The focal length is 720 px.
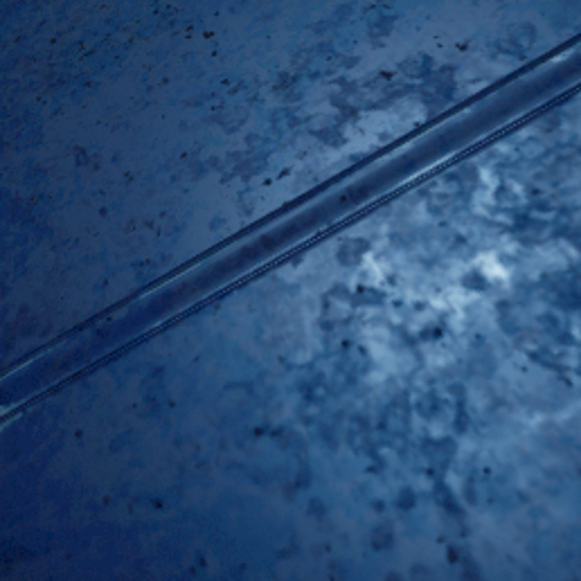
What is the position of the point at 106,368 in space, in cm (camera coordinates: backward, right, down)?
(-86, -22, 9)

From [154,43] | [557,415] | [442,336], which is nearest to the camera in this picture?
[557,415]

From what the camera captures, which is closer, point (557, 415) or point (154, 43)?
point (557, 415)

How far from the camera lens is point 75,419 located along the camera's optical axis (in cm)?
85

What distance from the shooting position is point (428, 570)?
2.34ft

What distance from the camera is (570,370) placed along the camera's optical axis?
0.74 metres

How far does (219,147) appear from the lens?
95 centimetres

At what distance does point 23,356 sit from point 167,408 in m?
0.21

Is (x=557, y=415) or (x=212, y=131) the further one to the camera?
(x=212, y=131)

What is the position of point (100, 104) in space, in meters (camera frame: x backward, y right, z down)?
(-1.04, -0.29, -0.28)

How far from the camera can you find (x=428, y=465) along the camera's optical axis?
0.74m

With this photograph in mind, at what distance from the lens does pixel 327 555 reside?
2.41 feet

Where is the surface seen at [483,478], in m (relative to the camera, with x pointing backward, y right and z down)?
(-0.73, 0.16, 0.15)

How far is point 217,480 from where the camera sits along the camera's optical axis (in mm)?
785

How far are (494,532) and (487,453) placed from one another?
0.06 meters

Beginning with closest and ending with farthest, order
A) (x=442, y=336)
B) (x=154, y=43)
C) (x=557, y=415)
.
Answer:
(x=557, y=415)
(x=442, y=336)
(x=154, y=43)

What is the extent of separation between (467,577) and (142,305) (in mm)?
418

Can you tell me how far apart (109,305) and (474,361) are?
0.42 m

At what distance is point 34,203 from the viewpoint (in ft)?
3.27

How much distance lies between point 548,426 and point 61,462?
1.61 feet

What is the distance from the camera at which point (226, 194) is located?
0.91m

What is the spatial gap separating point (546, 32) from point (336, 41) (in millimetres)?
252

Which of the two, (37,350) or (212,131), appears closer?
(37,350)
